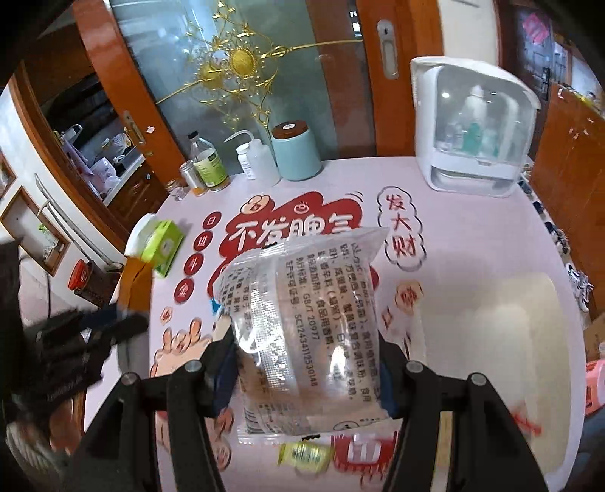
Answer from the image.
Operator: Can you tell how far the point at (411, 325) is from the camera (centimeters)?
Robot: Looks like 30.9 centimeters.
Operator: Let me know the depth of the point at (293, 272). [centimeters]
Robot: Roughly 10.2 centimeters.
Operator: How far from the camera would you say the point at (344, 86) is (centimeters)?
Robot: It's about 45.8 centimeters away.
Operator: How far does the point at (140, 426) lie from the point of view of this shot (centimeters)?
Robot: It's roughly 4.8 centimeters from the lens.
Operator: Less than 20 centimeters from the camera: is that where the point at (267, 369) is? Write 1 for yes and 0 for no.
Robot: 1
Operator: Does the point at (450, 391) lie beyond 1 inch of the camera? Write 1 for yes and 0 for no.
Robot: 1
